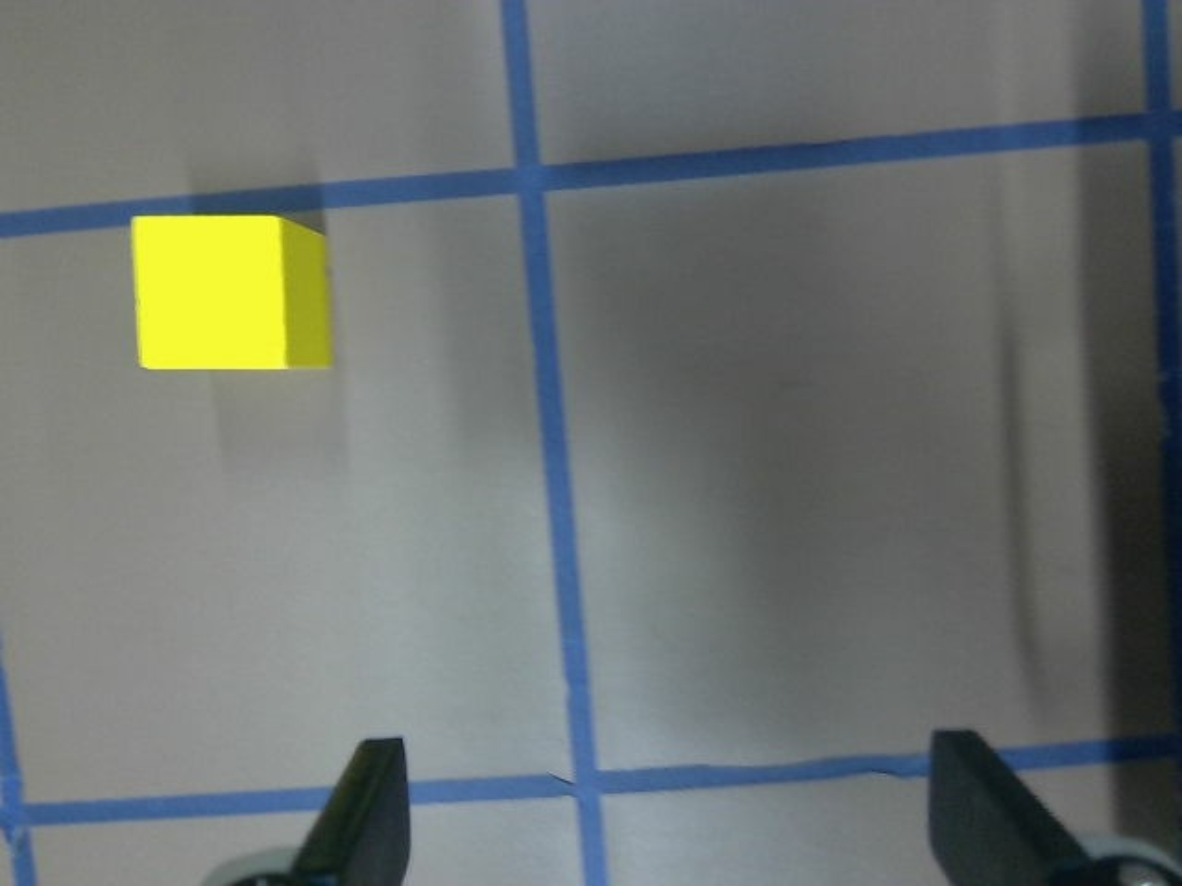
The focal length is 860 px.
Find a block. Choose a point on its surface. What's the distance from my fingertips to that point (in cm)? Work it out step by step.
Where the fingertips would meet: at (662, 753), depth ≈ 16.0 cm
Block: at (231, 287), depth ≈ 28.7 cm
Forward = object depth - fingertip depth = 28.7 - 16.0 = 12.7 cm
Right of the fingertips ≈ -13.5 cm
Down from the fingertips ≈ -11.1 cm
Distance = sqrt(forward^2 + right^2 + down^2) = sqrt(12.7^2 + (-13.5)^2 + (-11.1)^2) = 21.6 cm
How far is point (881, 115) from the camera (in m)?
0.316
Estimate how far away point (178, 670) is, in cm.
34.0
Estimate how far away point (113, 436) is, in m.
0.335
